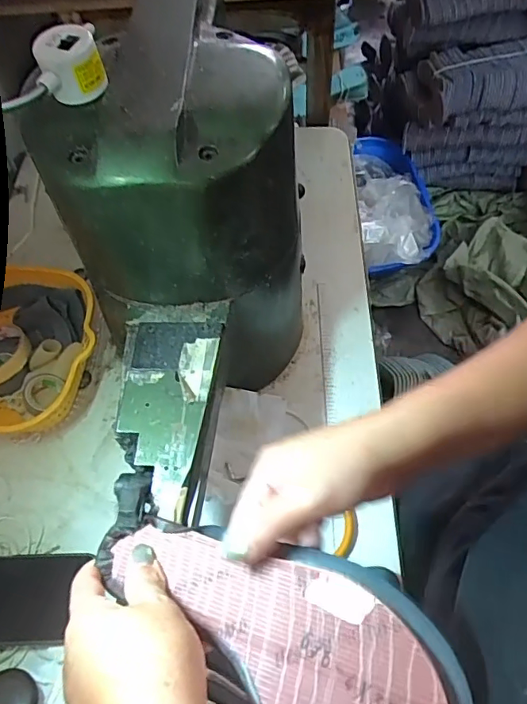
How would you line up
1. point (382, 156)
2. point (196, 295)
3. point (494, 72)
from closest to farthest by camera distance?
1. point (196, 295)
2. point (494, 72)
3. point (382, 156)

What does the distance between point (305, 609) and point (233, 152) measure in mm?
286

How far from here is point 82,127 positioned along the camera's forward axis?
0.352 m

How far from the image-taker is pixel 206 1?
44.4cm

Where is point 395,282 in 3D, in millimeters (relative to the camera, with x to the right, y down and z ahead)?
(400, -210, 1542)

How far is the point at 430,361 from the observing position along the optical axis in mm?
1296

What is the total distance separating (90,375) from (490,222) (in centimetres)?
138.4

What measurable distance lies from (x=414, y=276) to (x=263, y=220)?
1.236 m

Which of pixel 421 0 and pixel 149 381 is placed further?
pixel 421 0

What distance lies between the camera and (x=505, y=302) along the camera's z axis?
1381mm

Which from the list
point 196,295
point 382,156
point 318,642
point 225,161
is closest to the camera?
point 318,642

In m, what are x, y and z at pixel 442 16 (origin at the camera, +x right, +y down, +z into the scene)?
(0.495, -0.928, 1.411)

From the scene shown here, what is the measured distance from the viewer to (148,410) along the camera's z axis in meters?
0.392

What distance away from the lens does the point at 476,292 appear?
1.436 m

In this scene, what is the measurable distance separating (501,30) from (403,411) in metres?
1.552

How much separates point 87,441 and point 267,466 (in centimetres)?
33.1

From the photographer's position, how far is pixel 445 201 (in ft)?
5.398

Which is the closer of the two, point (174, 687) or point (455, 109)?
point (174, 687)

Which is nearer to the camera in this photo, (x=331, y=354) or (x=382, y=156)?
(x=331, y=354)

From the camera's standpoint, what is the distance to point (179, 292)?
42.2 cm

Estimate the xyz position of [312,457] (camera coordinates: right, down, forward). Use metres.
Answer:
(0.029, 0.063, 0.303)

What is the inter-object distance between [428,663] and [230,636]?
0.106m

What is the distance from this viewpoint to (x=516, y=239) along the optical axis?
5.016 ft
